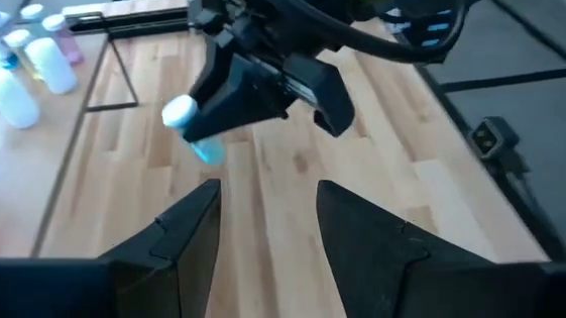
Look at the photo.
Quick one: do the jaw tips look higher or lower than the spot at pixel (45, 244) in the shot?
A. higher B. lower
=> A
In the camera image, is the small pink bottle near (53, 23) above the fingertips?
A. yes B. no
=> A
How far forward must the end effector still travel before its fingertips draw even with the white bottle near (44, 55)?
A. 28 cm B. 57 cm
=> A
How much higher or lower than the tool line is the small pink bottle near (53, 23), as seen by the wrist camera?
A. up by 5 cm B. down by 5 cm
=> A
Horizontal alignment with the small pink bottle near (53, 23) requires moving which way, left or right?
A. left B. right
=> A
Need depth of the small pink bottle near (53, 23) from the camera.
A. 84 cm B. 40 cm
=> B
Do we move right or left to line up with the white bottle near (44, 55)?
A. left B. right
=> A
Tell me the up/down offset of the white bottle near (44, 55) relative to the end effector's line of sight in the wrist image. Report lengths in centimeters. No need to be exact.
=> up by 2 cm
